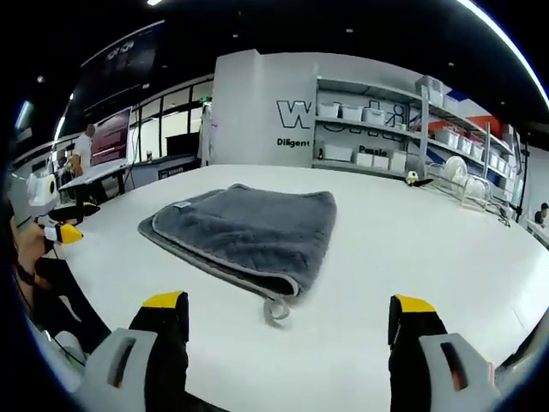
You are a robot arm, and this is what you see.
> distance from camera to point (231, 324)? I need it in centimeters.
15.3 cm.
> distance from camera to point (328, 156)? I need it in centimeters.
238.2 cm.
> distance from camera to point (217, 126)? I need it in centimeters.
262.1 cm.
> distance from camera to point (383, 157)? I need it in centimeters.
220.0 cm.
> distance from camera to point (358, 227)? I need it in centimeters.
37.0 cm.
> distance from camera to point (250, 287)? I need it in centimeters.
20.1 cm.
